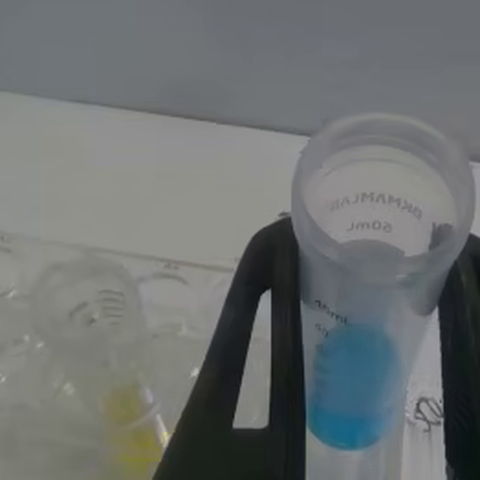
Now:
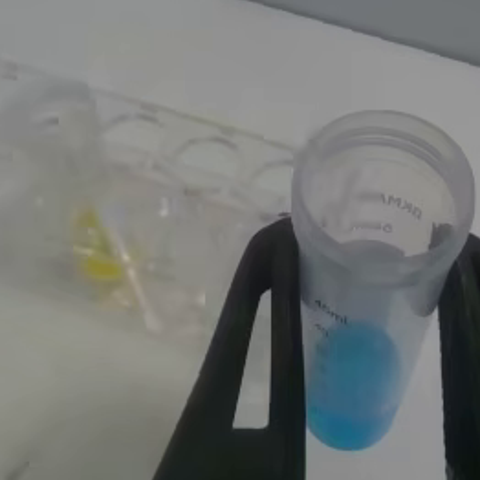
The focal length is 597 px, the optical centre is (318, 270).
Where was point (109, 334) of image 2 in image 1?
out of view
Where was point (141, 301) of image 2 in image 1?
hidden
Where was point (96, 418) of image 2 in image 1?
out of view
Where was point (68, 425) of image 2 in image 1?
out of view
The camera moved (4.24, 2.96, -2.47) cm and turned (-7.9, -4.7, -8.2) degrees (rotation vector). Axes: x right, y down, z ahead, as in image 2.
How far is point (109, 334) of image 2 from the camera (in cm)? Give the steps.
In image 1: out of view, so can't triangulate
Depth ~ 29.2 cm
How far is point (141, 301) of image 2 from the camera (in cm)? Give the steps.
In image 1: hidden, so can't triangulate
Depth ~ 28.7 cm
